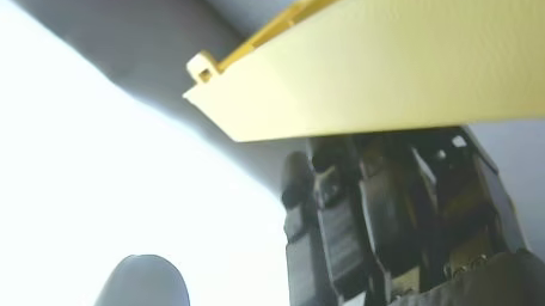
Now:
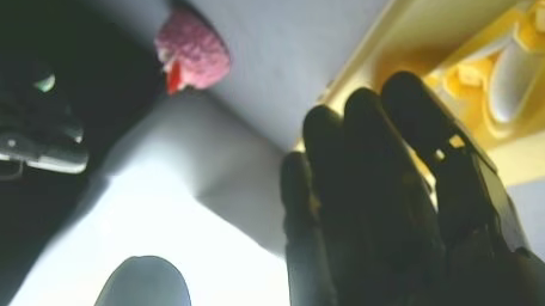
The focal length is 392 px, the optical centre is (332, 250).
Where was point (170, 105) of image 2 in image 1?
out of view
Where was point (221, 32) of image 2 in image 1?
out of view
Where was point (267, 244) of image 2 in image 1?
[123, 77]
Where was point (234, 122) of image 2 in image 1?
out of view
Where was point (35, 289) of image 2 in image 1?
out of view
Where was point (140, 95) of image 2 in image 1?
out of view
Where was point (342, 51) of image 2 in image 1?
out of view
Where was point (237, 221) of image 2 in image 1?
[78, 37]
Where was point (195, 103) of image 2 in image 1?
out of view
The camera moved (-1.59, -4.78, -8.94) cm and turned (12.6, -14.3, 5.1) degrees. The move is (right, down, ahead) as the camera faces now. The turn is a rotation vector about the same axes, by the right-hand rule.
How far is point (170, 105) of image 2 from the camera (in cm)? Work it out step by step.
In image 1: out of view, so can't triangulate
Depth by eye ≈ 51.1 cm
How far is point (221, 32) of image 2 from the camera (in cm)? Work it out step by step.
In image 1: out of view, so can't triangulate
Depth by eye ≈ 34.9 cm
